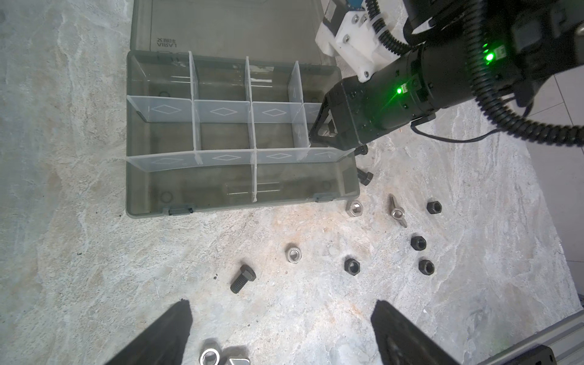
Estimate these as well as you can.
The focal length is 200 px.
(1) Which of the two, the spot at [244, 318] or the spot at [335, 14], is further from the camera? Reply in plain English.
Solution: The spot at [244, 318] lies farther out.
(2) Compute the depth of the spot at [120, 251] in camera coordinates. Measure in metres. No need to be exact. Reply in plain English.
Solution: The depth is 0.26 meters.
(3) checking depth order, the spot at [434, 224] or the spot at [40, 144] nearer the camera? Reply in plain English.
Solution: The spot at [40, 144] is closest.
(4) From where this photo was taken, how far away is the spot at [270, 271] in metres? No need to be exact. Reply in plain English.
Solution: Roughly 0.30 meters from the viewpoint.
